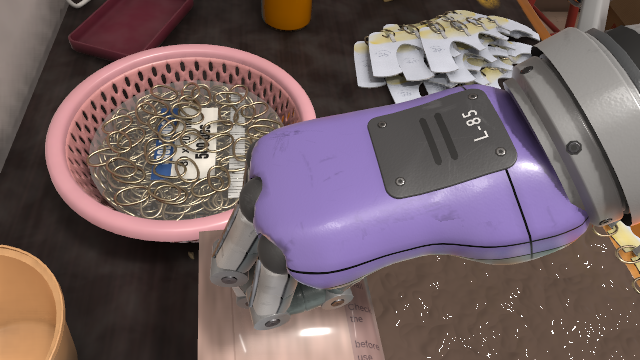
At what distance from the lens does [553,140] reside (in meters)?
0.14

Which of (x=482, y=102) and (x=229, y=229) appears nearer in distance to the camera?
(x=482, y=102)

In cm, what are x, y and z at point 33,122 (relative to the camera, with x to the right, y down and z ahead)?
(-31.8, -6.4, 52.6)

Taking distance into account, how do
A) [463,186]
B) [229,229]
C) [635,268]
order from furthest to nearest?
[635,268], [229,229], [463,186]

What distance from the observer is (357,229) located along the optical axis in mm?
144

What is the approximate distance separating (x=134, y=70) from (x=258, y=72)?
124 mm

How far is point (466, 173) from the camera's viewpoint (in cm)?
14.2

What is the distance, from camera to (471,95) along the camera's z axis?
0.16 m

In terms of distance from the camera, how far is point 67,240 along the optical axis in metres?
0.44

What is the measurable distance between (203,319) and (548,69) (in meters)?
0.20

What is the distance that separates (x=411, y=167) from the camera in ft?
0.48

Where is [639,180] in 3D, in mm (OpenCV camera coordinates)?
(86, 0, 128)

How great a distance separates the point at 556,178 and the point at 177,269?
1.184ft

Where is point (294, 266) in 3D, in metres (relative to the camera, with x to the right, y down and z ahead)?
(-0.008, 0.027, 0.147)

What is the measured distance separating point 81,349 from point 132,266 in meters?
0.08

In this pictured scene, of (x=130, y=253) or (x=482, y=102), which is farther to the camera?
(x=130, y=253)

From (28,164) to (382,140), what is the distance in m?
0.46

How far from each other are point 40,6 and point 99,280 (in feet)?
1.36

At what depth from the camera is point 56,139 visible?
40.0cm

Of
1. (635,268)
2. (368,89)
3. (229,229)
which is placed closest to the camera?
(229,229)

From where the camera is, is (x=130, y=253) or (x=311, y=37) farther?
(x=311, y=37)

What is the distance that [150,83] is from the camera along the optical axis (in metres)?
0.58

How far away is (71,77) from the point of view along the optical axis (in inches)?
22.67
